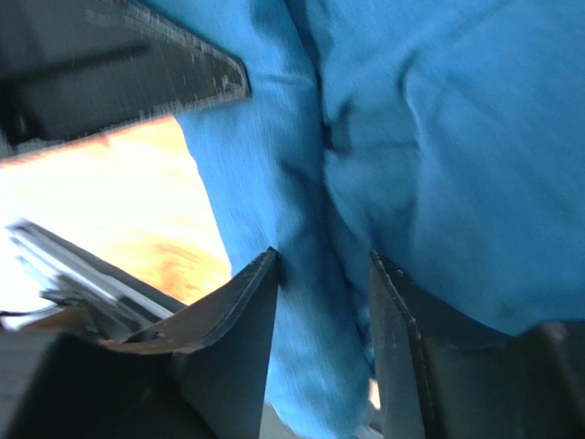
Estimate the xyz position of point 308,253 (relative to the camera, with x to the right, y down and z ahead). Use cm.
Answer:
(0.6, 1.3, 14.8)

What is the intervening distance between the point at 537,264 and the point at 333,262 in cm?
7.2

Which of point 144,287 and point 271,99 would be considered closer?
point 271,99

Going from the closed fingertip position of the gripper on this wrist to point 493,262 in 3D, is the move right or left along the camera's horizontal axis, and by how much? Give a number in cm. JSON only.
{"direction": "right", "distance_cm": 5.5}

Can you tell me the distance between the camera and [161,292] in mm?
339

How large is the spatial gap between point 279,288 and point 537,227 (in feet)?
0.30

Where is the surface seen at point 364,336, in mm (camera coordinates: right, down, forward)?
(30, 49, 163)

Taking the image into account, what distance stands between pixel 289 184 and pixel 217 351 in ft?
0.28

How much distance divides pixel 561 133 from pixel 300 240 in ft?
0.29

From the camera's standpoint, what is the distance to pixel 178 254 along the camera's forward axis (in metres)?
0.28

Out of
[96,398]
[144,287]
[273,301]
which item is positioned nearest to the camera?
[96,398]

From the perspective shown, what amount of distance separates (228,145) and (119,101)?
0.130ft

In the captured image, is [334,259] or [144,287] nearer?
[334,259]

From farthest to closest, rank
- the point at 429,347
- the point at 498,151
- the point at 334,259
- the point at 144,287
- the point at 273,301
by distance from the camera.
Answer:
the point at 144,287
the point at 334,259
the point at 273,301
the point at 498,151
the point at 429,347

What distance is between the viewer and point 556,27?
3.80 inches

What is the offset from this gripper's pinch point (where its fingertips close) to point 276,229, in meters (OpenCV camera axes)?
(-0.017, -0.013, 0.000)

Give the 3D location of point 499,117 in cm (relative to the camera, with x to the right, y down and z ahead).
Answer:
(6.2, -3.0, 11.2)

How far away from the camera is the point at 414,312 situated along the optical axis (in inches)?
3.41

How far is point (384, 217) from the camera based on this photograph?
0.475ft

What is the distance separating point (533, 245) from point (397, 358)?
65mm

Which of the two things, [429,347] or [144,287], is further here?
[144,287]

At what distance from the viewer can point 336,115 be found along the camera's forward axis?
0.15m

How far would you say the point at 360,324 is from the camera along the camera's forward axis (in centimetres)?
16.2

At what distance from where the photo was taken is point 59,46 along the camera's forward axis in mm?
125

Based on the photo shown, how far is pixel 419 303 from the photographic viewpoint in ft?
0.30

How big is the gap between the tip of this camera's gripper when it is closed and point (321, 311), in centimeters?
1.9

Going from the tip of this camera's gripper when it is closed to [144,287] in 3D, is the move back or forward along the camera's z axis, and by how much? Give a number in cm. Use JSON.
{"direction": "forward", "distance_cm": 21.3}
